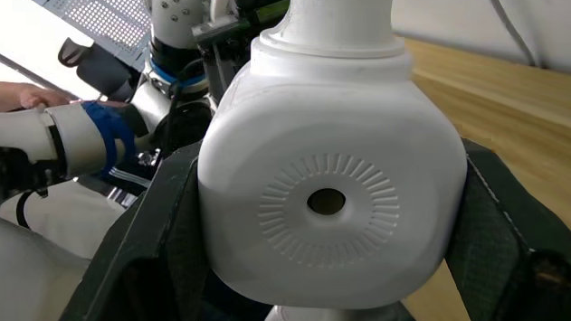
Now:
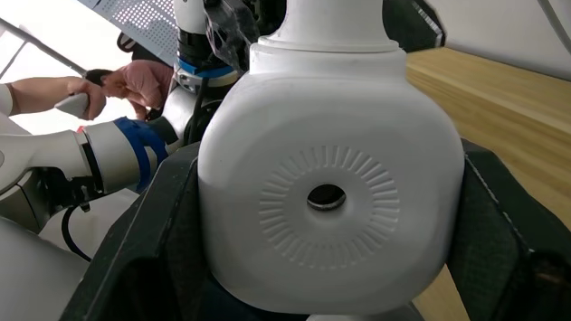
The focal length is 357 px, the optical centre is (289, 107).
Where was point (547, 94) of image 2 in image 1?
[493, 74]
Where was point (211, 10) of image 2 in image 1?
moved
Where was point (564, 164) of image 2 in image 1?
[509, 136]
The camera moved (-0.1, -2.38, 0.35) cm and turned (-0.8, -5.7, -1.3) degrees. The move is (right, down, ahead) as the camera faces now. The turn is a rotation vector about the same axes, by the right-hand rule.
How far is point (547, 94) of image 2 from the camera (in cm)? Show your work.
Match in image 1: (493, 74)
Lens distortion: small
With the camera's turn undone = (493, 74) rotated by (0.8, 5.7, 1.3) degrees = (544, 72)
Parallax in y = 72 - 94 = -22 px
Pixels from centre = 72 - 107 = -35 px
Depth = (focal length · move down - pixels from centre · move ahead) / parallax = (357 · (-2.38) - (-35) · 0.35) / (-22) = (-849.66 - (-12.25)) / (-22) = -837.41 / (-22) = 38.1 cm
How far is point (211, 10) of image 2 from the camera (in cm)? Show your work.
Match in image 1: it moved, so can't triangulate
Depth by eye ≈ 19.2 cm
